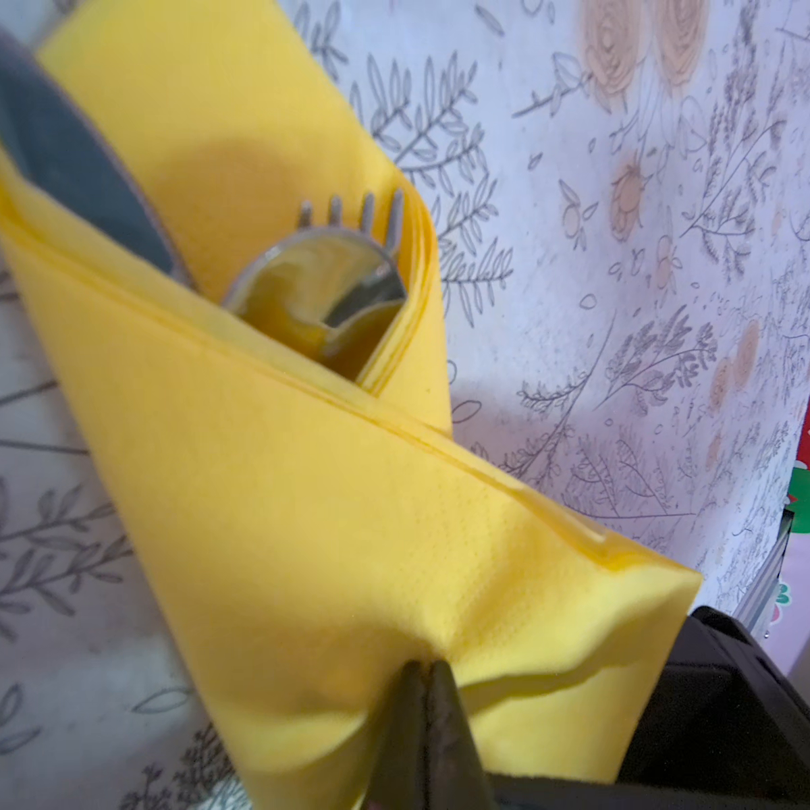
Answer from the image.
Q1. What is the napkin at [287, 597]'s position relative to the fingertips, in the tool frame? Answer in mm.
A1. left by 21, then up by 35, then back by 10

